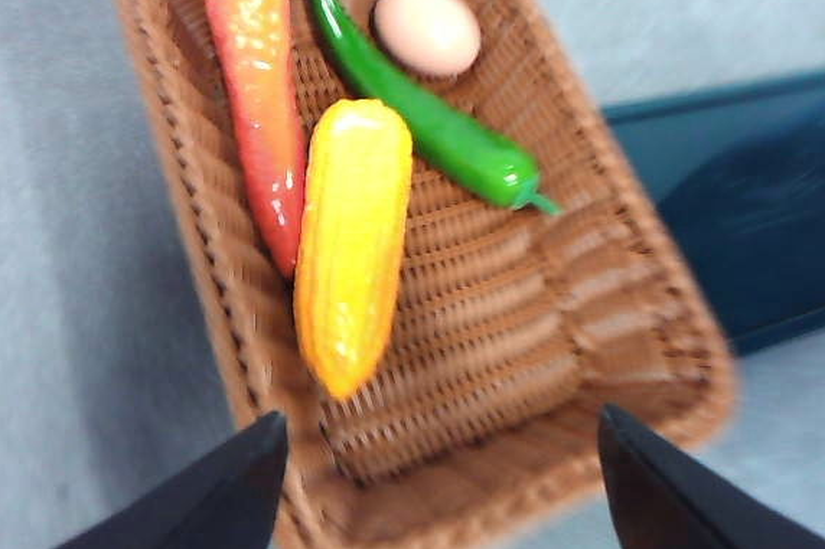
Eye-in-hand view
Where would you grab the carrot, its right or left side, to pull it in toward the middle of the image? Right.
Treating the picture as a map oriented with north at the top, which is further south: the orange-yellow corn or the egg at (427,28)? The orange-yellow corn.
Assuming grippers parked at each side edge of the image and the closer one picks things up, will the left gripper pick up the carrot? Yes.
